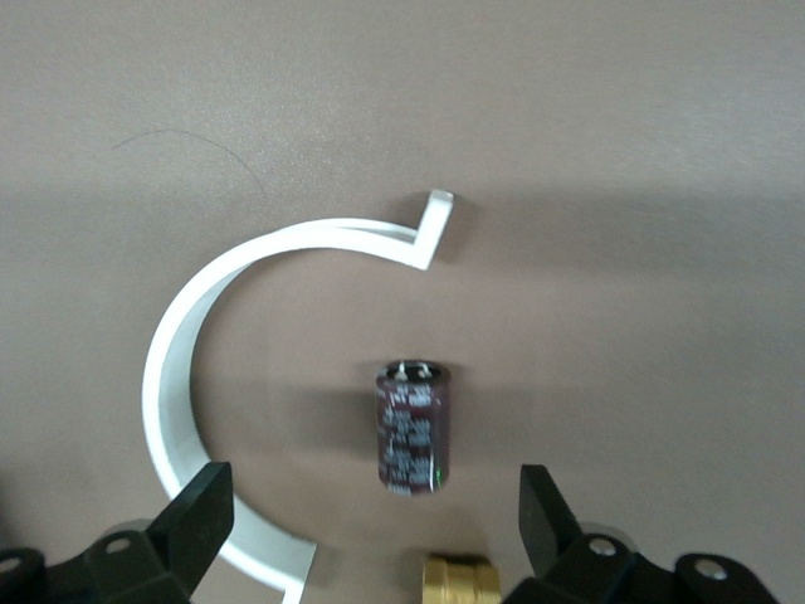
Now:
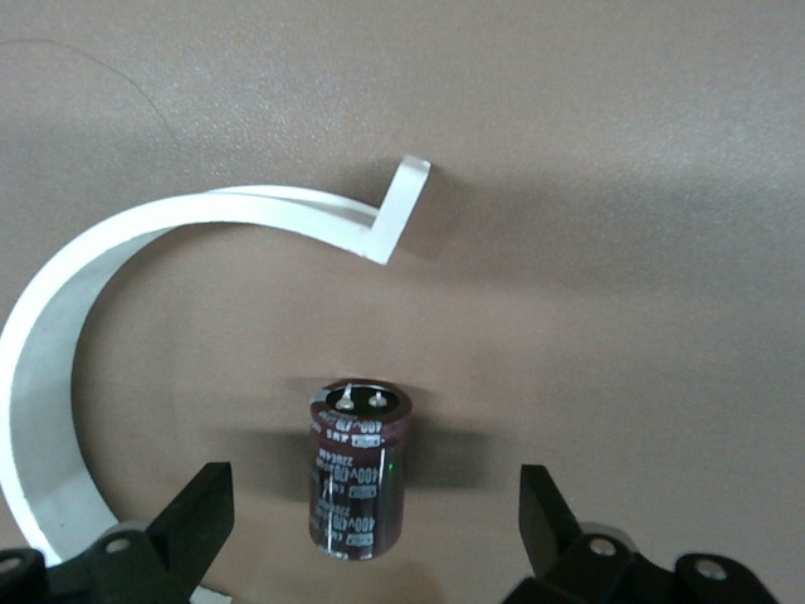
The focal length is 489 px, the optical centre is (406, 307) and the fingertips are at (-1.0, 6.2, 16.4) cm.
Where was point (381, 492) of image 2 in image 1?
[433, 442]
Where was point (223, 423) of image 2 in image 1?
[305, 402]
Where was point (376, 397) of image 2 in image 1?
[424, 370]
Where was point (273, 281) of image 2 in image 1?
[339, 288]
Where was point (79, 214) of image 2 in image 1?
[195, 250]
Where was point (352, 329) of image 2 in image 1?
[401, 321]
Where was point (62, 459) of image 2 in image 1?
[187, 437]
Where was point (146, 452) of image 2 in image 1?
[247, 428]
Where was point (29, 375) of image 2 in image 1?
[168, 373]
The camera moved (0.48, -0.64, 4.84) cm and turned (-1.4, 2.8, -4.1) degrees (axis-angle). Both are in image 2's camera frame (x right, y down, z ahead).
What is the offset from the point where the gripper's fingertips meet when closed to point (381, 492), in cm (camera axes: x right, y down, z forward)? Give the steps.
Same point in image 1: (433, 442)
Lens distortion: small
Without the rotation = (433, 442) rotated by (1.4, -2.8, 4.1) degrees = (400, 430)
Parallax in y = 430 - 492 = -62 px
Pixels from centre = 430 - 307 = 123 px
Depth = (focal length * move down - pixels from centre * move ahead) / parallax = (489 * (-0.64) - 123 * 4.84) / (-62) = (-312.96 - 595.32) / (-62) = -908.28 / (-62) = 14.6 cm
Right of the camera = (x - centre x) * depth / focal length = (381 - 406) * 14.6 / 489 = -0.7 cm
Down from the camera = (y - centre y) * depth / focal length = (492 - 307) * 14.6 / 489 = 5.5 cm
Offset = (right, down, depth) - fingertips = (-0.7, 5.5, 14.6) - (-1.0, 6.2, 16.4) = (0.3, -0.7, -1.8) cm
Between the fingers? yes
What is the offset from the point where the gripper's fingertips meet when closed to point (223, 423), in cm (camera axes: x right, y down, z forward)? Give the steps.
Same point in image 1: (305, 402)
Lens distortion: small
Without the rotation = (305, 402) rotated by (1.4, -2.8, 4.1) degrees = (274, 382)
Parallax in x = 274 - 223 = 51 px
Pixels from centre = 274 - 406 = -132 px
Depth = (focal length * move right - pixels from centre * move ahead) / parallax = (489 * 0.48 - (-132) * 4.84) / 51 = (234.72 - (-638.88)) / 51 = 873.6 / 51 = 17.1 cm
Right of the camera = (x - centre x) * depth / focal length = (223 - 406) * 17.1 / 489 = -6.4 cm
Down from the camera = (y - centre y) * depth / focal length = (423 - 307) * 17.1 / 489 = 4.1 cm
Offset = (right, down, depth) - fingertips = (-6.4, 4.1, 17.1) - (-1.0, 6.2, 16.4) = (-5.4, -2.1, 0.7) cm
Between the fingers? no
